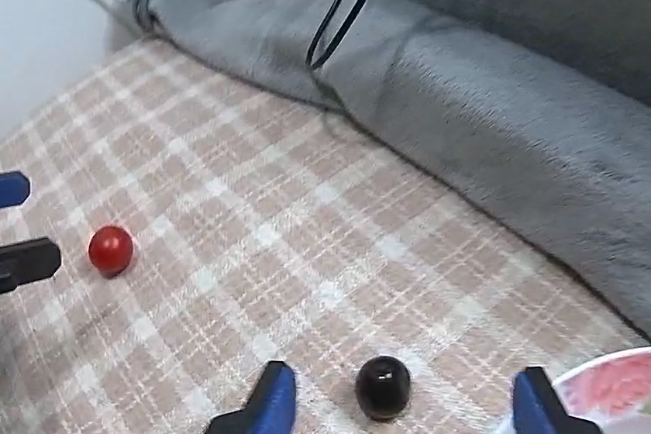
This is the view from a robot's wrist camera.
the dark round fruit located at (384, 387) distance from the floral plate located at (621, 377) - 9.1 cm.
the floral plate located at (621, 377) distance to camera - 16.4 cm.
the dark round fruit located at (384, 387) real width - 2.2 cm.
the dark round fruit located at (384, 387) observed depth - 17.6 cm.
